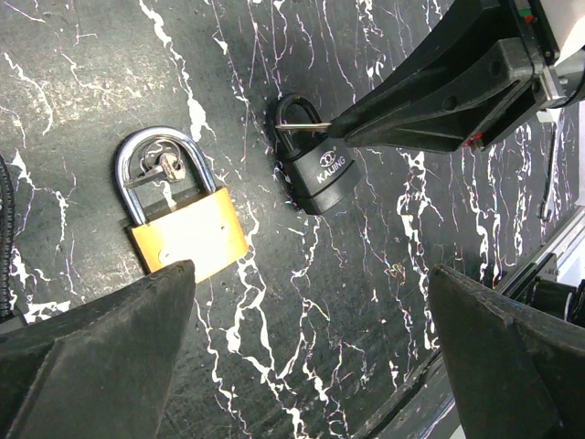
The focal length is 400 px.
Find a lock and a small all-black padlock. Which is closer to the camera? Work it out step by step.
Lock: at (196, 233), depth ~ 25.1 cm
Small all-black padlock: at (313, 155), depth ~ 29.5 cm
Comparison: 25.1 < 29.5
Answer: lock
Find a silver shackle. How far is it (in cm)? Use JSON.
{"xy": [150, 134], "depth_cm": 23.2}
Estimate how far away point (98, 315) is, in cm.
9.0
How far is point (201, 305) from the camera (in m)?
0.279
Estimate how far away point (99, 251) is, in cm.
23.1
